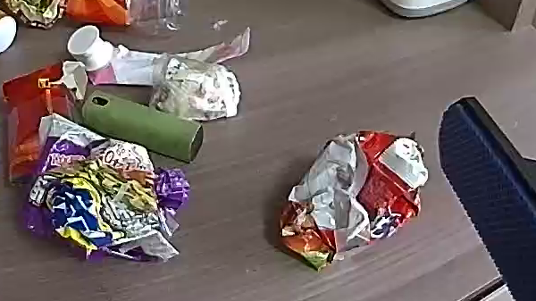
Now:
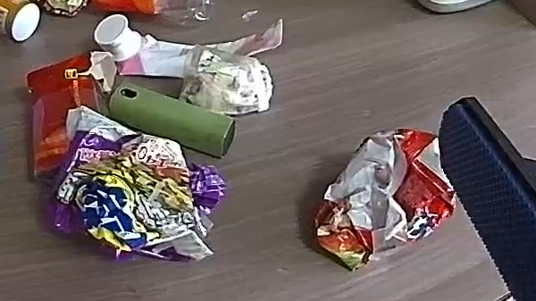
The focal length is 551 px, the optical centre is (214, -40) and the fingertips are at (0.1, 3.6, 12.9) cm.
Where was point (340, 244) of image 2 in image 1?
[305, 244]
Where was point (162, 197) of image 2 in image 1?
[127, 198]
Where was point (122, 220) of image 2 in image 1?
[88, 220]
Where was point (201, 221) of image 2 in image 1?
[166, 221]
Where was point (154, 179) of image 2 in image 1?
[120, 182]
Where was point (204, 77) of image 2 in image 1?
[171, 84]
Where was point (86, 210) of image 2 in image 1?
[54, 211]
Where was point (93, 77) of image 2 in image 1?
[65, 86]
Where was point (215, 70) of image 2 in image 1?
[182, 77]
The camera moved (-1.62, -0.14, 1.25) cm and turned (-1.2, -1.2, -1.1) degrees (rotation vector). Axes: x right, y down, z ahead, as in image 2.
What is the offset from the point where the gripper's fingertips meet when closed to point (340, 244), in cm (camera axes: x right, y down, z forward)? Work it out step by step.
Same point in image 1: (305, 244)
Lens distortion: too large to triangulate
Estimated depth ~ 29.2 cm
Right of the camera ~ 7.6 cm
Down from the camera ~ 17.0 cm
Offset = (right, down, depth) - fingertips = (7.6, 17.0, 29.2) - (0.1, 3.6, 12.9) = (7.5, 13.4, 16.3) cm
Between the fingers? no
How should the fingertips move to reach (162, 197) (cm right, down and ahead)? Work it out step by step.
Same point in image 1: (127, 198)
Lens distortion: too large to triangulate
Estimated depth ~ 27.0 cm
Right of the camera ~ -2.7 cm
Down from the camera ~ 12.5 cm
Offset = (right, down, depth) - fingertips = (-2.7, 12.5, 27.0) - (0.1, 3.6, 12.9) = (-2.8, 8.9, 14.1) cm
Between the fingers? no
